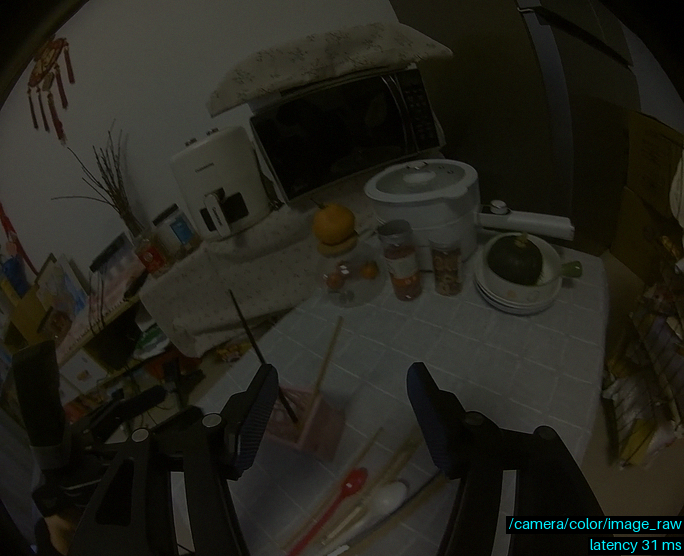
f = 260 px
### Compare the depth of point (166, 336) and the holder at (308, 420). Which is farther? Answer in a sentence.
My answer is point (166, 336).

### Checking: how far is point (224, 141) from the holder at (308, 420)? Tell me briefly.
Estimated: 65.1 centimeters.

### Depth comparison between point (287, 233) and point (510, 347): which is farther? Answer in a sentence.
That's point (287, 233).

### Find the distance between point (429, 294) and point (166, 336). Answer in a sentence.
The distance is about 83.4 centimeters.

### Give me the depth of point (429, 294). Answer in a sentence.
I'd estimate 49.0 centimeters.

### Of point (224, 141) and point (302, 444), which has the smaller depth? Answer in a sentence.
Point (302, 444) is in front.

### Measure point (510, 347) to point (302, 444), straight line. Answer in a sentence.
I'd say 33.1 centimeters.

